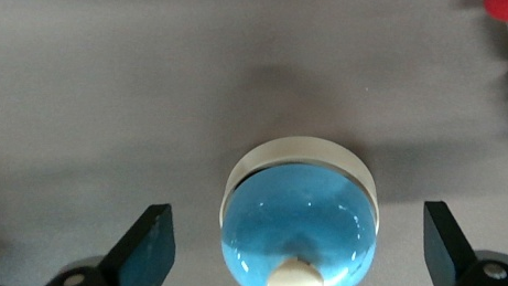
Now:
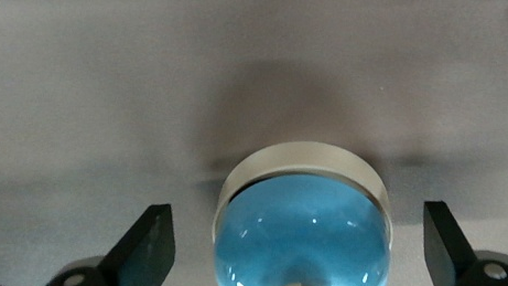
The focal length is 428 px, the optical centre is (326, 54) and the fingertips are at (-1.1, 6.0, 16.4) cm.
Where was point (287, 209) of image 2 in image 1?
[285, 194]
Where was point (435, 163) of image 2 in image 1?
[416, 155]
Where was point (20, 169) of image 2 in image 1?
[50, 163]
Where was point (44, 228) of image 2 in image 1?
[70, 216]
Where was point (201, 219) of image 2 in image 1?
[210, 206]
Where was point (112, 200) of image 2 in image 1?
[131, 191]
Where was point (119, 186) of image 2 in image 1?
[137, 177]
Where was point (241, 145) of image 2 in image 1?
[245, 139]
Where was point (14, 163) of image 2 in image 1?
[45, 158]
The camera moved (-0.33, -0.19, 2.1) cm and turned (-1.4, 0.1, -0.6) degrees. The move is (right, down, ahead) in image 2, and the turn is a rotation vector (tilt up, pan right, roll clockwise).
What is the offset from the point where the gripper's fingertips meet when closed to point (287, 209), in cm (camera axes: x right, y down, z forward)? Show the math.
Match in image 1: (285, 194)
Lens distortion: small
Without the rotation = (285, 194) rotated by (1.4, -0.1, 0.6) degrees = (283, 182)
Disparity in y = 182 − 209 = -27 px
Pixels from centre = 182 − 54 = 128 px
Depth = (focal length × move down − pixels from centre × move ahead) / disparity = (428 × (-0.19) − 128 × 2.1) / (-27) = (-81.32 − 268.8) / (-27) = -350.12 / (-27) = 13.0 cm
Right of the camera = (x − centre x) × depth / focal length = (287 − 326) × 13.0 / 428 = -1.2 cm
Down from the camera = (y − centre y) × depth / focal length = (209 − 54) × 13.0 / 428 = 4.7 cm
Offset = (right, down, depth) − fingertips = (-1.2, 4.7, 13.0) − (-1.1, 6.0, 16.4) = (-0.1, -1.3, -3.4) cm
Between the fingers? maybe
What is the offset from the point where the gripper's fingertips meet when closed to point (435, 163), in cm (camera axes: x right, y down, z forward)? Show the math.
Match in image 1: (416, 155)
Lens distortion: small
Without the rotation = (416, 155) rotated by (1.4, -0.1, 0.6) degrees = (414, 145)
Disparity in x = 414 − 435 = -21 px
Pixels from centre = 414 − 326 = 88 px
Depth = (focal length × move right − pixels from centre × move ahead) / disparity = (428 × (-0.33) − 88 × 2.1) / (-21) = (-141.24 − 184.8) / (-21) = -326.04 / (-21) = 15.5 cm
Right of the camera = (x − centre x) × depth / focal length = (435 − 326) × 15.5 / 428 = 3.9 cm
Down from the camera = (y − centre y) × depth / focal length = (163 − 54) × 15.5 / 428 = 3.9 cm
Offset = (right, down, depth) − fingertips = (3.9, 3.9, 15.5) − (-1.1, 6.0, 16.4) = (5.0, -2.1, -0.9) cm
Between the fingers? no
